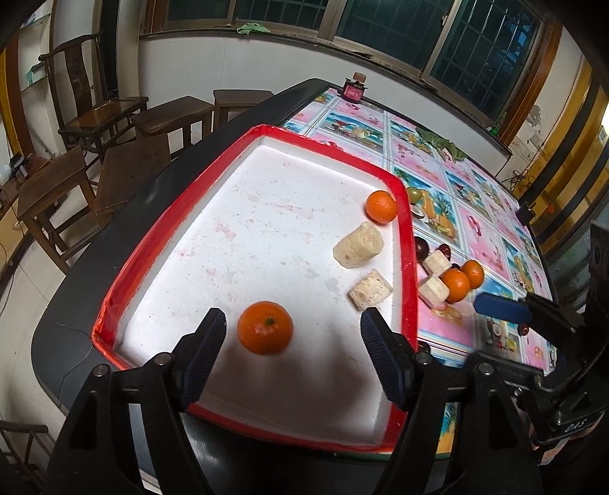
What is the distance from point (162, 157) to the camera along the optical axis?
656 millimetres

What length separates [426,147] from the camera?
0.49m

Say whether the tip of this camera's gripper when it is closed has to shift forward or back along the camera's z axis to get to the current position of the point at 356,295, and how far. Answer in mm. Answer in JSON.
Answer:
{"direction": "forward", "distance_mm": 39}

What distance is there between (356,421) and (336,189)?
0.784 feet

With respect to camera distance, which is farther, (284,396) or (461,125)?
(461,125)

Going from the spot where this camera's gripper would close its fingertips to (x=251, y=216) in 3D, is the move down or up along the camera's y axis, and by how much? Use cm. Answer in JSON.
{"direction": "up", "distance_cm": 6.6}

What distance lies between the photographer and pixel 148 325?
0.14m

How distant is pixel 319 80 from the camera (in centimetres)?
62.0

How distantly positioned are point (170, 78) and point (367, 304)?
1921mm

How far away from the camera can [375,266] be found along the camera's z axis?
21.4 cm

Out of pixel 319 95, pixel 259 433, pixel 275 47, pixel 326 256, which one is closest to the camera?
pixel 259 433

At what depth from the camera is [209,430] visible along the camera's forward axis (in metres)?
0.11

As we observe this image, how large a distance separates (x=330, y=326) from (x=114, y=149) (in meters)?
0.95

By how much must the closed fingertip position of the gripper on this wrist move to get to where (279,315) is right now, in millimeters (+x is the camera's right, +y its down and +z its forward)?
(-7, 5, 6)

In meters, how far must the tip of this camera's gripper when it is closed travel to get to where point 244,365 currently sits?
0.05

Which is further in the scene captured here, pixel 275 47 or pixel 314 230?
pixel 275 47

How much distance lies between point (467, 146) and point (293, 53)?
47.97 inches

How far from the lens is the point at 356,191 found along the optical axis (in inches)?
10.92

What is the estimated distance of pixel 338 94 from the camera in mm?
565

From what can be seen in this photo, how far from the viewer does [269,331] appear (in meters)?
0.13

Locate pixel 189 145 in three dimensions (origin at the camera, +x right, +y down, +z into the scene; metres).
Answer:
(-0.625, -0.631, 1.223)

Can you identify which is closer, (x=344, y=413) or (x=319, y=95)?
(x=344, y=413)

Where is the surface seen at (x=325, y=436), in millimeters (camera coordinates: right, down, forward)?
(22, 125, 119)

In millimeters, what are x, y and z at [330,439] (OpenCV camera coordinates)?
(26, 128, 118)

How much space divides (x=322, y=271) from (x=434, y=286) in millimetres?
111

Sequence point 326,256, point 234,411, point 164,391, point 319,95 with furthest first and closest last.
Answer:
point 319,95 > point 326,256 > point 234,411 > point 164,391

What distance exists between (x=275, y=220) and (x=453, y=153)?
24.39 inches
